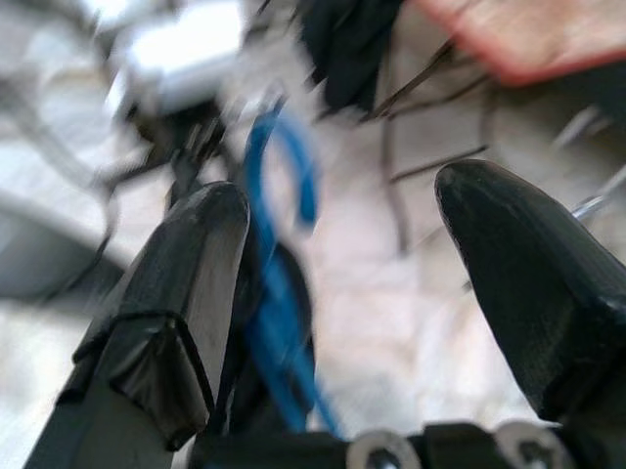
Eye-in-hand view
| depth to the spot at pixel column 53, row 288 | 0.355 metres. |
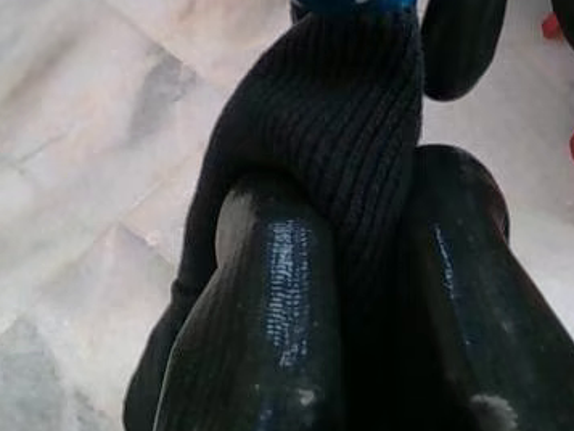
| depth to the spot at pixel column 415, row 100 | 0.080 metres. |
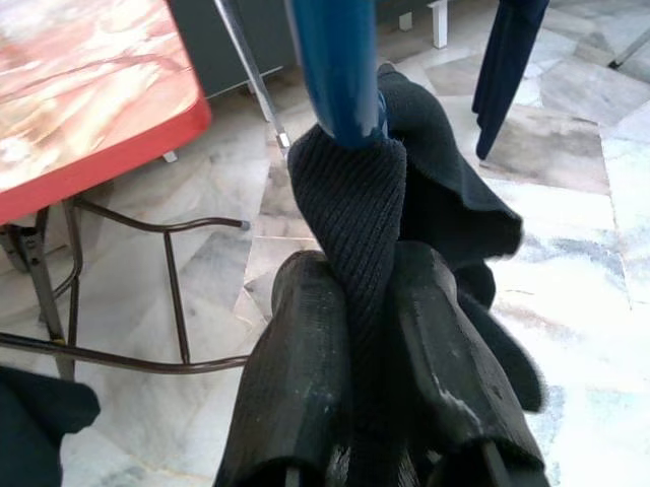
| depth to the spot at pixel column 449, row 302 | 0.068 metres. |
